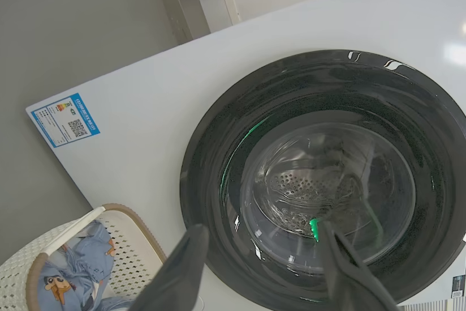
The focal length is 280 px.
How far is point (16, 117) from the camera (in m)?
0.45
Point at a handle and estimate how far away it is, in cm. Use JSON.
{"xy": [94, 213], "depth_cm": 40.5}
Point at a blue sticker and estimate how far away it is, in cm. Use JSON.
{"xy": [64, 118], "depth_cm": 44.1}
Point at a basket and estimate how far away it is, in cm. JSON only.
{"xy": [8, 297], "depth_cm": 32.3}
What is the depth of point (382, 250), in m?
0.50
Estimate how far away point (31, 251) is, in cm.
36.1
